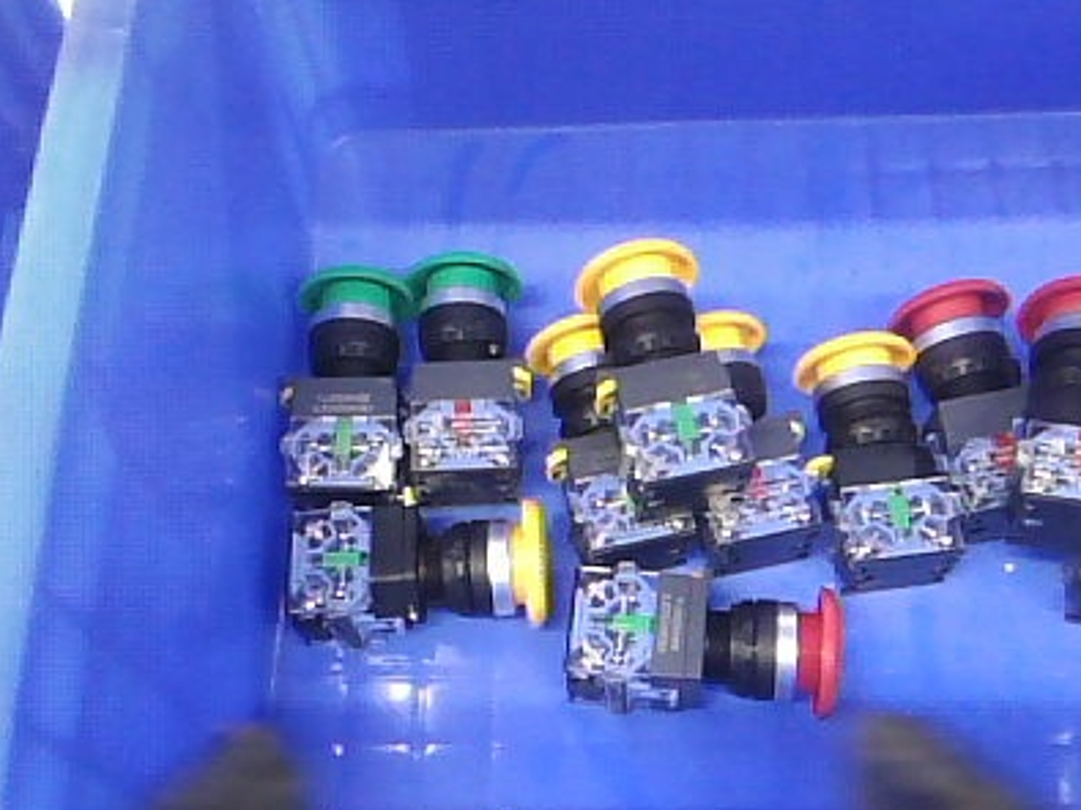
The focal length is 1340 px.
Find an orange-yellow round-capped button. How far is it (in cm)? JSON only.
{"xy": [630, 261], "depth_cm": 40.1}
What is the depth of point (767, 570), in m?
0.416
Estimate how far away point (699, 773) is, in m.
0.387
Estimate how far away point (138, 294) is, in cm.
30.7
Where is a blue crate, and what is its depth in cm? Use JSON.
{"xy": [868, 105], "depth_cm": 48.2}
